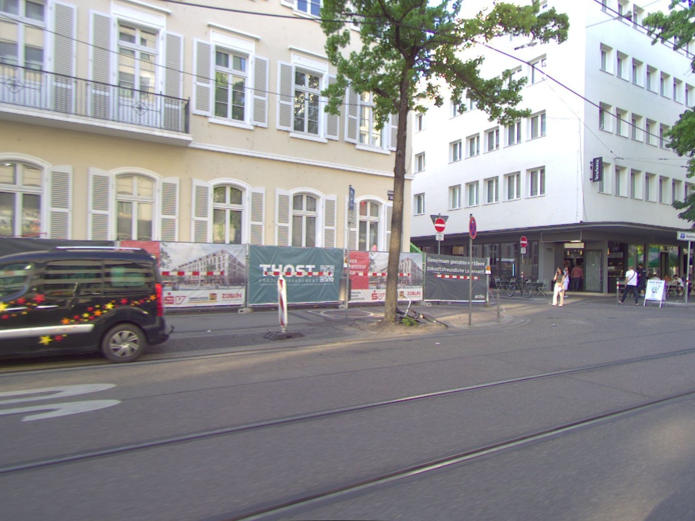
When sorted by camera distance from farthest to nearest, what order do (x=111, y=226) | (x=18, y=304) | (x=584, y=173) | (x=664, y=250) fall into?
1. (x=664, y=250)
2. (x=584, y=173)
3. (x=111, y=226)
4. (x=18, y=304)

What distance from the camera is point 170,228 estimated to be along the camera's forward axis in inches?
489

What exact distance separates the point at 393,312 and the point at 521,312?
5.39 meters

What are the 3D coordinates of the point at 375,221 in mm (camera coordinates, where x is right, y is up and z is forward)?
(1059, 1433, 16489)

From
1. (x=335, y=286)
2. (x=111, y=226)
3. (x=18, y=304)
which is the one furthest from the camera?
(x=335, y=286)

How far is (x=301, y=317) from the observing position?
455 inches

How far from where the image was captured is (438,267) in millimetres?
17036

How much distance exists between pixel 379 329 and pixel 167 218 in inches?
276

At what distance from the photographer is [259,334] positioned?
9.14m

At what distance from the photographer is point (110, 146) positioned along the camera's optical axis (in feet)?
38.3

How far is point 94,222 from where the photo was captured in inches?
450

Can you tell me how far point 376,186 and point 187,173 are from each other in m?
6.87

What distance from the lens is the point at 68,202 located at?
440 inches

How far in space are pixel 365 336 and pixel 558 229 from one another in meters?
18.7

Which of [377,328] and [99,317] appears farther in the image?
[377,328]

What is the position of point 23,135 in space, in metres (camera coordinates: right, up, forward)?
(-8.17, 3.03, 10.65)

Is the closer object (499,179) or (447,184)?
(499,179)

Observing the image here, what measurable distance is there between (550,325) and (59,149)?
45.1ft

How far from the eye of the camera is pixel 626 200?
25227mm

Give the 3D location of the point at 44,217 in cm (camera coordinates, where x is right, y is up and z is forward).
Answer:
(-778, 107, 1087)

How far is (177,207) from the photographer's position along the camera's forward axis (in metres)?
12.6

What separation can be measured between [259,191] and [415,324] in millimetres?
6523

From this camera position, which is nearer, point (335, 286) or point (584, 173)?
point (335, 286)
